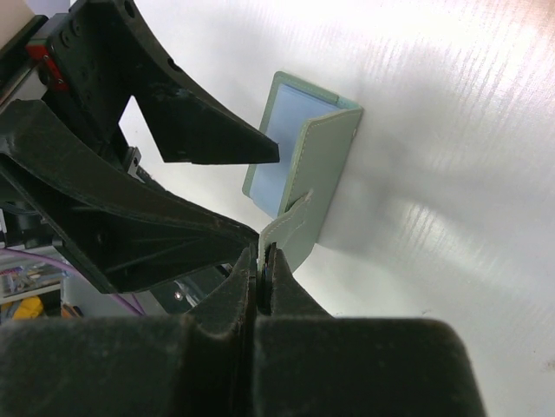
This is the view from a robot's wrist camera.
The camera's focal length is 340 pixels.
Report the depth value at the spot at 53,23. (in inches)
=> 5.4 in
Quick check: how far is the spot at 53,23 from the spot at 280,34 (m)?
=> 0.155 m
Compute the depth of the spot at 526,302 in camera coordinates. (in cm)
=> 16.7 cm
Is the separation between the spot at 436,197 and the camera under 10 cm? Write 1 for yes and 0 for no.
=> 0
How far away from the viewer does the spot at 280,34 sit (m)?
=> 0.248 m
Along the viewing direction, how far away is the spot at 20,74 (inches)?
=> 4.9 in
